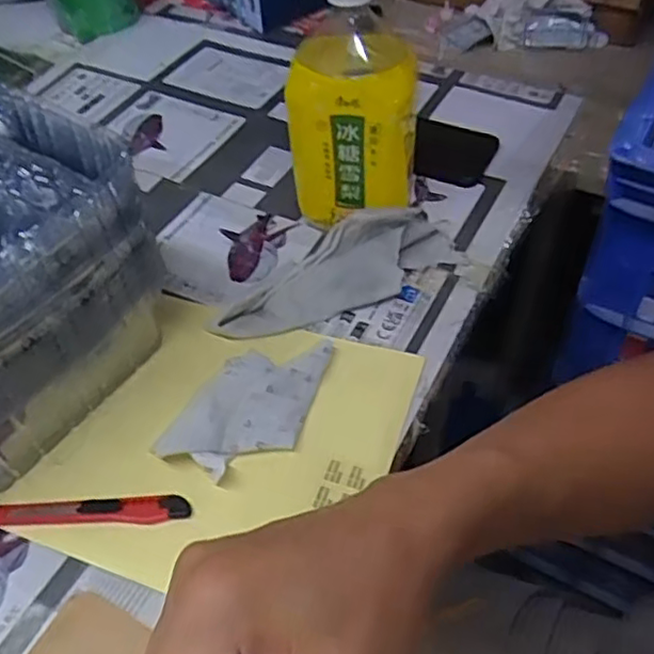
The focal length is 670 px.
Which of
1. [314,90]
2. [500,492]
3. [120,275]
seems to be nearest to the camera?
[500,492]

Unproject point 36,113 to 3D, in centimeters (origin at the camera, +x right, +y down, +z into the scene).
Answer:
(-19.1, -14.1, 43.6)

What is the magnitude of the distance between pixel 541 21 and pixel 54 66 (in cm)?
56.9

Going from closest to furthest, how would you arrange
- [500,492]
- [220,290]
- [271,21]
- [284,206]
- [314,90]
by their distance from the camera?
[500,492]
[314,90]
[220,290]
[284,206]
[271,21]

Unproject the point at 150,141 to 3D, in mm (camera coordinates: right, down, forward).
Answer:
(-180, -190, 680)

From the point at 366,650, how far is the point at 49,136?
372mm

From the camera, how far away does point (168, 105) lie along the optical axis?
723 millimetres

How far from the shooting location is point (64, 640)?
368 mm

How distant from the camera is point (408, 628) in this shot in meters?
0.25

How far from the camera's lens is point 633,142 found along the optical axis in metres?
0.49

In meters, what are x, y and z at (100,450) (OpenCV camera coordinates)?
(-0.151, 0.083, 0.447)

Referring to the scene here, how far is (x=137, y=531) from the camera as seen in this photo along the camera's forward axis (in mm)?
406

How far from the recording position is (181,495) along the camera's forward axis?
421mm

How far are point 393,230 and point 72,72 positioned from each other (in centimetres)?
48.4

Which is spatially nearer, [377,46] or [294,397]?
[294,397]

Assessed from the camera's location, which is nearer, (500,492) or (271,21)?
(500,492)

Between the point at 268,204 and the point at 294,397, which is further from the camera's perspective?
the point at 268,204

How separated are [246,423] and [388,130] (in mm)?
229

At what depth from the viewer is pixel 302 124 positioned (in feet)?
1.66

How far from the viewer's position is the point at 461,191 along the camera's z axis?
0.62 meters

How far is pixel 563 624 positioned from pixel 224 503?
0.29m

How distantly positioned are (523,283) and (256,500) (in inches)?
24.47

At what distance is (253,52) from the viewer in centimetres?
79.3
